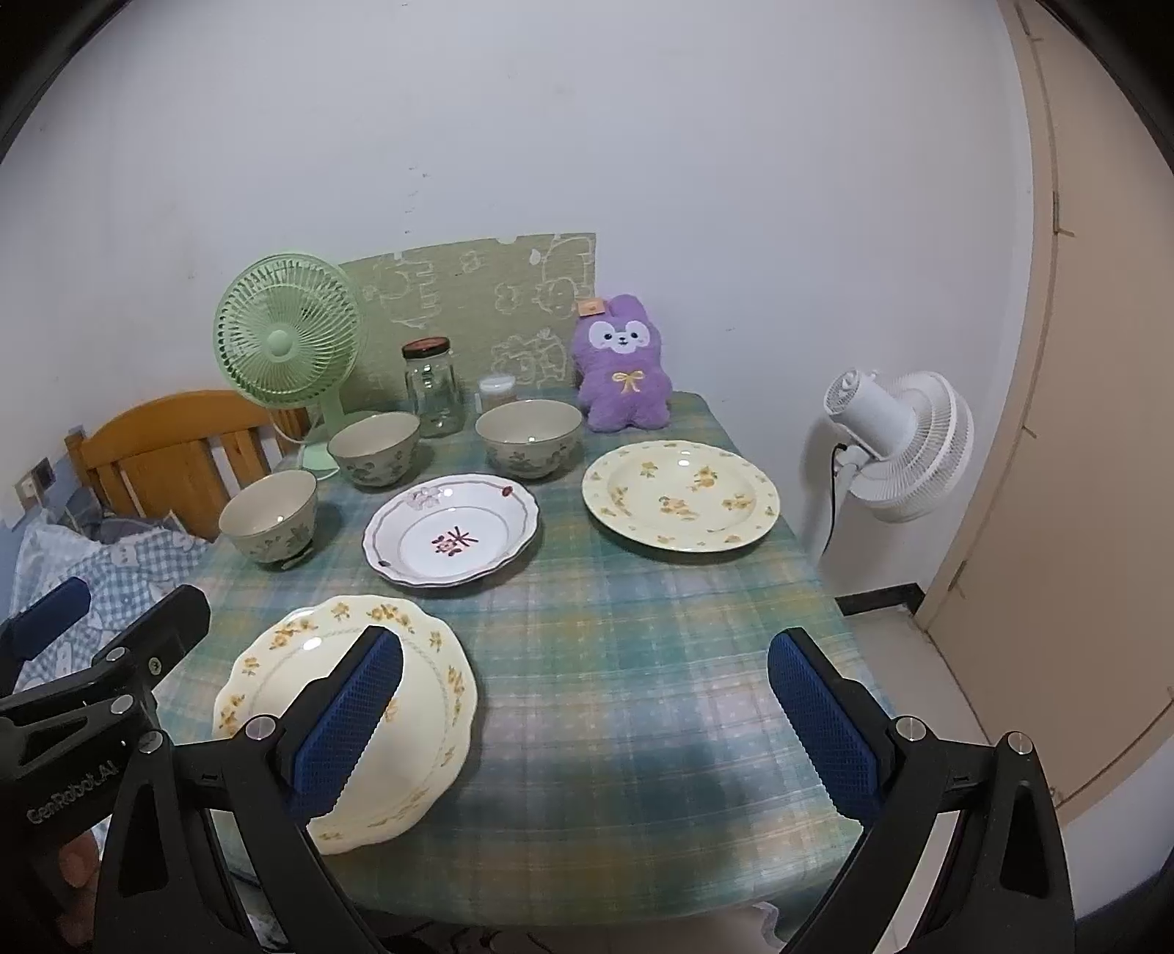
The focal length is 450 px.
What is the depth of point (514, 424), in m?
0.57
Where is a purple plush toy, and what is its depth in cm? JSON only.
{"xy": [625, 389], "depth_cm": 63.0}
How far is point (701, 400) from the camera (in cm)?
75.6
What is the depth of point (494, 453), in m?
0.50
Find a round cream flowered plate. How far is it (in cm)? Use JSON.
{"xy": [670, 494], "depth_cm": 50.9}
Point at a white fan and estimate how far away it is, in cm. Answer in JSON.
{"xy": [910, 428], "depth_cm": 61.9}
